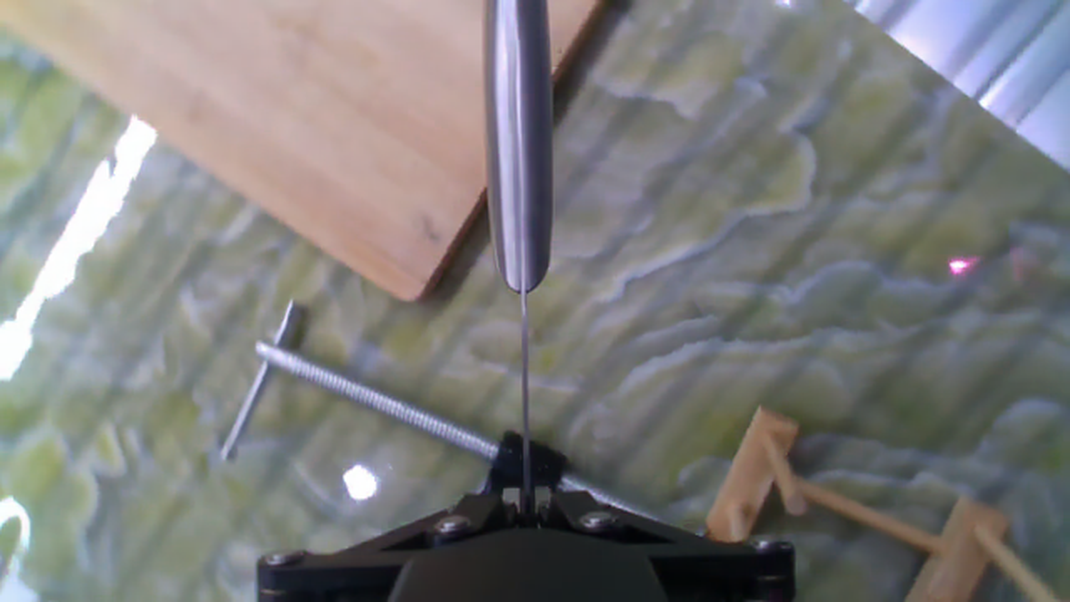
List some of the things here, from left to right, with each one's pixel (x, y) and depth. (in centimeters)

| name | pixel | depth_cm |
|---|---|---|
| wooden cutting board | [356, 126] | 43.3 |
| wooden rack | [970, 540] | 39.3 |

